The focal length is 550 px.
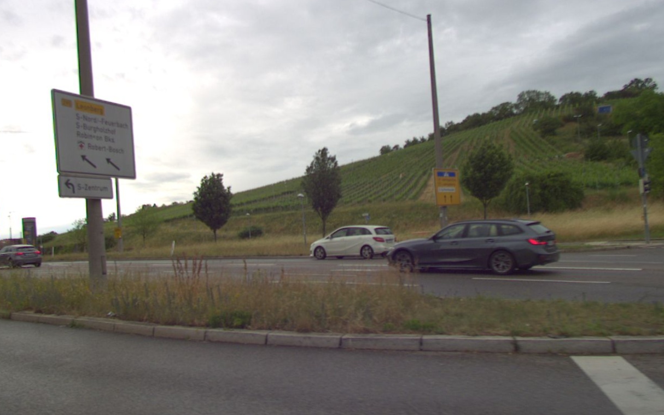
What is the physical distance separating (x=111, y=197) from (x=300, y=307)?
660 centimetres

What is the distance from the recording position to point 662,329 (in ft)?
21.1

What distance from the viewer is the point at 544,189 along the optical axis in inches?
2323

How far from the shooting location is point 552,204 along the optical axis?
57160 mm

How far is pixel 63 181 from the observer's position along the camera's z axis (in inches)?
448

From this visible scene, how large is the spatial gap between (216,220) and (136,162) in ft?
123

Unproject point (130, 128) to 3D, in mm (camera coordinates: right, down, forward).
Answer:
(-5055, -1927, 13360)

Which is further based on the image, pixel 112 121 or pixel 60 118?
pixel 112 121

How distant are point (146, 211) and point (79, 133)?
47882 mm

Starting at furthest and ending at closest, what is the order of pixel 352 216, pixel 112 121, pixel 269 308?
1. pixel 352 216
2. pixel 112 121
3. pixel 269 308

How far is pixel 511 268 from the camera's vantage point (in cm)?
1430

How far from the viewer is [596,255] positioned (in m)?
14.1

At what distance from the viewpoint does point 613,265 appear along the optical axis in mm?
16404

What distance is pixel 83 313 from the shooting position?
393 inches

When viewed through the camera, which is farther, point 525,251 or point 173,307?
point 525,251

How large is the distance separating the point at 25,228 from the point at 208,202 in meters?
23.9

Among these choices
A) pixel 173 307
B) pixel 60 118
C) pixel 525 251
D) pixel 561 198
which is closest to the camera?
pixel 173 307

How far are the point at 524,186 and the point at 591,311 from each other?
175 feet

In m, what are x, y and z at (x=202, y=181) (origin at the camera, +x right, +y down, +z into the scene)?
(-12.32, -2.34, 50.66)

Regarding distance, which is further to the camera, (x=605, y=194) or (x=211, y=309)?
(x=605, y=194)

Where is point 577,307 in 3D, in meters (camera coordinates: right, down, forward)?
(3.53, 1.41, 8.20)

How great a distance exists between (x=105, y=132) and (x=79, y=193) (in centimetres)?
169

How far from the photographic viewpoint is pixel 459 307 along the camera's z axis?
28.4 feet
